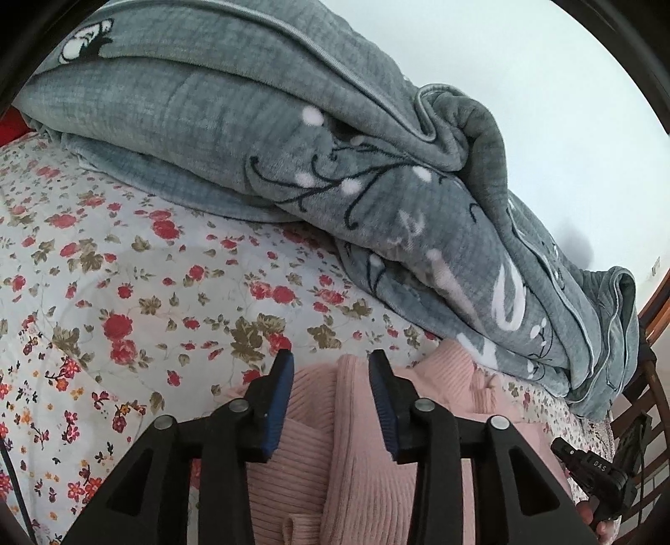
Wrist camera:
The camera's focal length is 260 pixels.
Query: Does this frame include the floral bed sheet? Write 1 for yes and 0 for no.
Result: 1
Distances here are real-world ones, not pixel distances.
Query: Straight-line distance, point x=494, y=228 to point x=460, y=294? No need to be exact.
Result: My estimate is 89 millimeters.
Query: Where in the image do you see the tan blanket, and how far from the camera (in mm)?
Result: I don't see any tan blanket in this image.
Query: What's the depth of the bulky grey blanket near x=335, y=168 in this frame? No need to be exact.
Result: It's roughly 180 millimeters from the lens.
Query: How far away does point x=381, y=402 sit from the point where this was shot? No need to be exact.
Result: Estimated at 93 millimeters.
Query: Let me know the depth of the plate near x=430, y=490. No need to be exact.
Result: I can't tell, because I don't see any plate.
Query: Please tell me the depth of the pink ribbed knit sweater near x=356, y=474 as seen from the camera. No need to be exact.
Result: 92 millimeters.
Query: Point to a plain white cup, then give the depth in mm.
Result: There isn't a plain white cup in this view.
